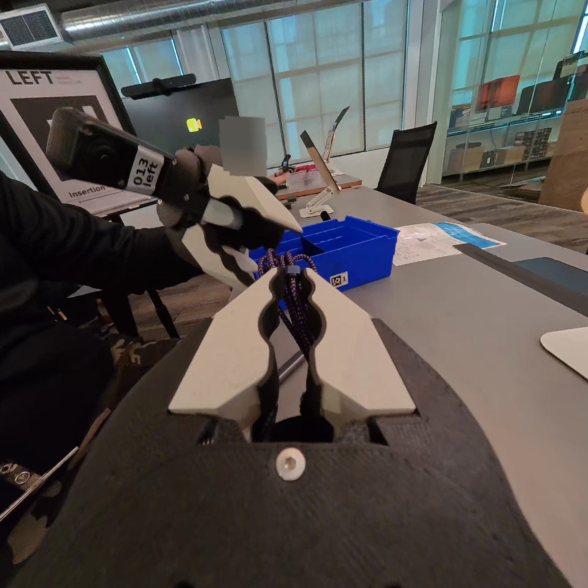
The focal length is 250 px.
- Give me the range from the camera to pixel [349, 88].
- 4.34 meters
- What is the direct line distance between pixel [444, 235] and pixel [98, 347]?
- 0.84 meters
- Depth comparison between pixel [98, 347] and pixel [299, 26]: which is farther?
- Pixel [299, 26]
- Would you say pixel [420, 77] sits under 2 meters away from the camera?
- No
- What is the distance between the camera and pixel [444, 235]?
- 0.70 meters
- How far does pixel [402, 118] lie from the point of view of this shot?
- 4.54 meters
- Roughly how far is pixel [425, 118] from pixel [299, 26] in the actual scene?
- 2.54 meters
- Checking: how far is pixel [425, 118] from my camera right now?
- 4.28 meters
